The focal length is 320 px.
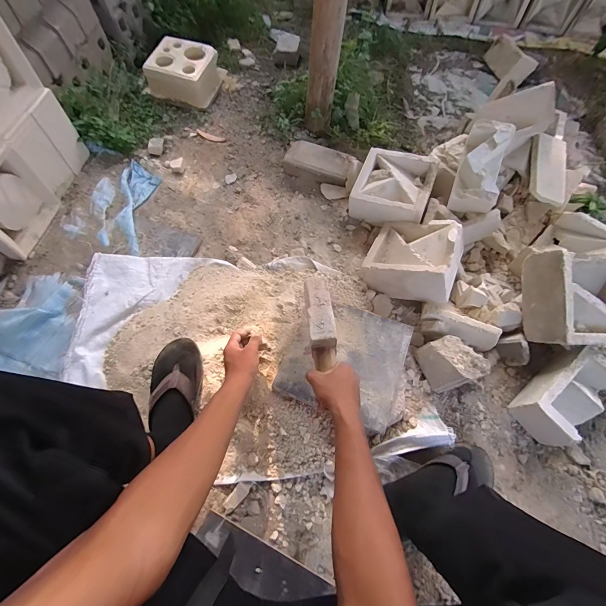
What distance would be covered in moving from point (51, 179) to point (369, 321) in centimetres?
94.6

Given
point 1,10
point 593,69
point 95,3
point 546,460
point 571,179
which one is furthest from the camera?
point 593,69

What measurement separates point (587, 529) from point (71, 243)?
4.416 feet

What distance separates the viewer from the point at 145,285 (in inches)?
32.37

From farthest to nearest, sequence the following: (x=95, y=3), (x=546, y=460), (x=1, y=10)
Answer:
(x=95, y=3) → (x=1, y=10) → (x=546, y=460)

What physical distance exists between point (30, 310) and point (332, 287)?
71.4 centimetres

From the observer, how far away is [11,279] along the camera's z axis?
79.8 cm

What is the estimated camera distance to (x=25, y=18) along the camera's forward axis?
0.846m

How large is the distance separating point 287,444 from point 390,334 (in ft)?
1.065

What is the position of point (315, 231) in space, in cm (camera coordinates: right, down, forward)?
(3.7, -20.6, 93.3)

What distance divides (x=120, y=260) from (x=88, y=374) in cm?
29.9

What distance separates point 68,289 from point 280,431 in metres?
0.622

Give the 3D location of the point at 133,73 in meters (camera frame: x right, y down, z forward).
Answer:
(-0.646, -0.875, 1.224)

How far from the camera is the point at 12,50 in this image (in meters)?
0.779

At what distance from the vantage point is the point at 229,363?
1.827ft

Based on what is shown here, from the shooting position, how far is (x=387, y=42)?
4.258 ft

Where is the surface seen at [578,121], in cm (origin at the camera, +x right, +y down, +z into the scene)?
(100.6, -66.3, 117.2)

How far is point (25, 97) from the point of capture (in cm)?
80.9

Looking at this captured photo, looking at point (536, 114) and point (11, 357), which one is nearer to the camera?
point (11, 357)

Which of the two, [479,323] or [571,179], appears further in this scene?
[571,179]

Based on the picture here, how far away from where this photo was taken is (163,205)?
0.971m

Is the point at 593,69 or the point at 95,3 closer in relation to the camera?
the point at 95,3

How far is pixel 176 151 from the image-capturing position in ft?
3.574
